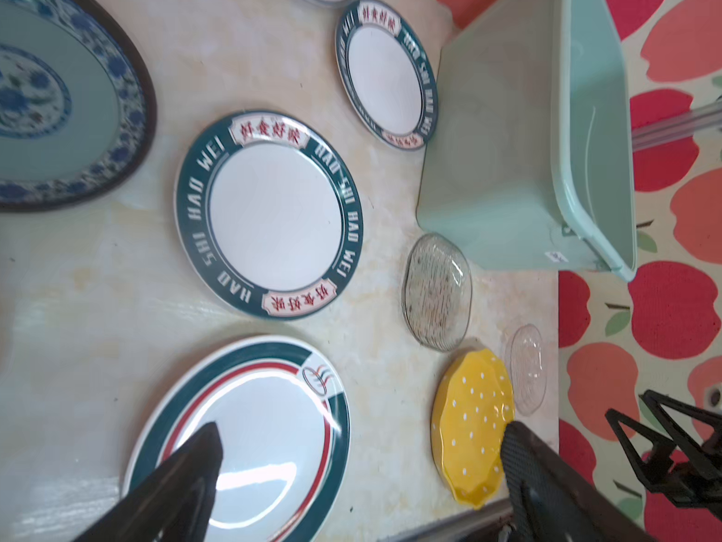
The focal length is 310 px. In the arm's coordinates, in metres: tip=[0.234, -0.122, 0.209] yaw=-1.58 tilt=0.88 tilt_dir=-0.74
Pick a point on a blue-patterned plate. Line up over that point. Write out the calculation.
Blue-patterned plate: at (42, 117)
Going straight down, the gripper lands at: (206, 359)
Offset right in the image ≈ -0.105 m
Offset up in the image ≈ 0.150 m
Image right, in the arm's axes = (cos(yaw), sin(yaw)) = (cos(-1.58), sin(-1.58)) = (-0.009, -1.000)
Image up, in the arm's axes = (-sin(yaw), cos(yaw)) = (1.000, -0.009)
Move = offset right * image right + offset up * image up = -0.105 * (-0.009, -1.000) + 0.150 * (1.000, -0.009) = (0.151, 0.104) m
Goal = tip + move = (0.234, -0.122) + (0.151, 0.104) = (0.385, -0.018) m
Length of the move = sqrt(0.151^2 + 0.104^2) = 0.183 m
Lined up before the move (within 0.02 m)? 0.183 >= 0.02, so no
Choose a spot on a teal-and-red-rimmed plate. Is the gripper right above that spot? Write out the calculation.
Teal-and-red-rimmed plate: at (266, 386)
Going straight down, the gripper lands at: (206, 359)
Offset right in the image ≈ 0.055 m
Offset up in the image ≈ -0.029 m
Image right, in the arm's axes = (cos(yaw), sin(yaw)) = (cos(-1.58), sin(-1.58)) = (-0.009, -1.000)
Image up, in the arm's axes = (-sin(yaw), cos(yaw)) = (1.000, -0.009)
Move = offset right * image right + offset up * image up = 0.055 * (-0.009, -1.000) + (-0.029) * (1.000, -0.009) = (-0.029, -0.055) m
Goal = tip + move = (0.234, -0.122) + (-0.029, -0.055) = (0.205, -0.177) m
Length of the move = sqrt((-0.029)^2 + (-0.055)^2) = 0.062 m
Lined up (within 0.02 m)? 0.062 >= 0.02, so no
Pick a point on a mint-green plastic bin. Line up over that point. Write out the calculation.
Mint-green plastic bin: at (528, 184)
Going straight down, the gripper lands at: (206, 359)
Offset right in the image ≈ 0.259 m
Offset up in the image ≈ 0.151 m
Image right, in the arm's axes = (cos(yaw), sin(yaw)) = (cos(-1.58), sin(-1.58)) = (-0.009, -1.000)
Image up, in the arm's axes = (-sin(yaw), cos(yaw)) = (1.000, -0.009)
Move = offset right * image right + offset up * image up = 0.259 * (-0.009, -1.000) + 0.151 * (1.000, -0.009) = (0.149, -0.260) m
Goal = tip + move = (0.234, -0.122) + (0.149, -0.260) = (0.383, -0.382) m
Length of the move = sqrt(0.149^2 + (-0.260)^2) = 0.300 m
Lined up before the move (within 0.02 m)? 0.300 >= 0.02, so no
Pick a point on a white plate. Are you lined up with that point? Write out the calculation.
White plate: at (386, 74)
Going straight down, the gripper lands at: (206, 359)
Offset right in the image ≈ 0.205 m
Offset up in the image ≈ 0.328 m
Image right, in the arm's axes = (cos(yaw), sin(yaw)) = (cos(-1.58), sin(-1.58)) = (-0.009, -1.000)
Image up, in the arm's axes = (-sin(yaw), cos(yaw)) = (1.000, -0.009)
Move = offset right * image right + offset up * image up = 0.205 * (-0.009, -1.000) + 0.328 * (1.000, -0.009) = (0.326, -0.208) m
Goal = tip + move = (0.234, -0.122) + (0.326, -0.208) = (0.560, -0.330) m
Length of the move = sqrt(0.326^2 + (-0.208)^2) = 0.387 m
Lined up (within 0.02 m)? 0.387 >= 0.02, so no
